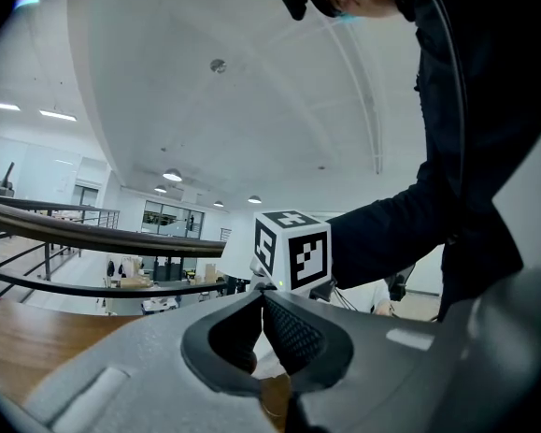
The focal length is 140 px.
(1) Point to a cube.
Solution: column 291, row 250
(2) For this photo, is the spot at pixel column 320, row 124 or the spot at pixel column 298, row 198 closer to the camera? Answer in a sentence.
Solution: The spot at pixel column 320, row 124 sits closer.
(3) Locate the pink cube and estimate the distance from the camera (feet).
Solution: I can't find the pink cube in this picture.
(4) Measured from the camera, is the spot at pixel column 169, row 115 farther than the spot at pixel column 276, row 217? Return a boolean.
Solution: true
